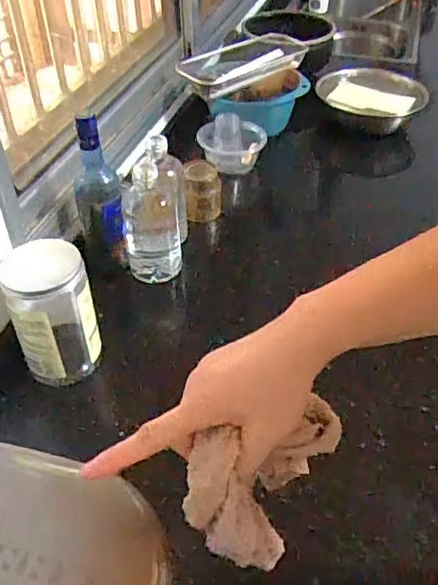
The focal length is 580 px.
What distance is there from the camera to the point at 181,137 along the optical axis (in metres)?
1.214

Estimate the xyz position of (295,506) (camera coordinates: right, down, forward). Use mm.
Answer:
(86, 238, 674)

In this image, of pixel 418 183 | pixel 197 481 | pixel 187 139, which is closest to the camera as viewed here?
pixel 197 481

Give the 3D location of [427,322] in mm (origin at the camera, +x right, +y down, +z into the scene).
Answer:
(146, 20, 406)

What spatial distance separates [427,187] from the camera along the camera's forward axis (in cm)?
136.2

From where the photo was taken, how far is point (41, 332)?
0.708 m

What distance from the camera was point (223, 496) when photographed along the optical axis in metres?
0.392

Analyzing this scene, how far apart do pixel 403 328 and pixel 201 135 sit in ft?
2.555

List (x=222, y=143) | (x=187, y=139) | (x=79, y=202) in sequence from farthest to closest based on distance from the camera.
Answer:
(x=187, y=139) → (x=222, y=143) → (x=79, y=202)

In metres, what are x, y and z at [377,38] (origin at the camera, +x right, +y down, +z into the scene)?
(0.543, -0.870, 1.915)

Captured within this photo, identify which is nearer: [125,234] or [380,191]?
[125,234]

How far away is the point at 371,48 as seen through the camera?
1888 mm

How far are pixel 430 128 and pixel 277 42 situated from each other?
1.286ft

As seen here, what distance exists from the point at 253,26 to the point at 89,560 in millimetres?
1338

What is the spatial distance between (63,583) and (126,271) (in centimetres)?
60.0

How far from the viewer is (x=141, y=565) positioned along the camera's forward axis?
39.2 centimetres

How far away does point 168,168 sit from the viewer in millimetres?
902

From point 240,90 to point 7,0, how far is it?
1.481 feet

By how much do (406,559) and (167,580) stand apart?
0.349m

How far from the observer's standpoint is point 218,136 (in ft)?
3.588

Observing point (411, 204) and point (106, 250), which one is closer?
point (106, 250)

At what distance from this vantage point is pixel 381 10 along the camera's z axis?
1.956 meters
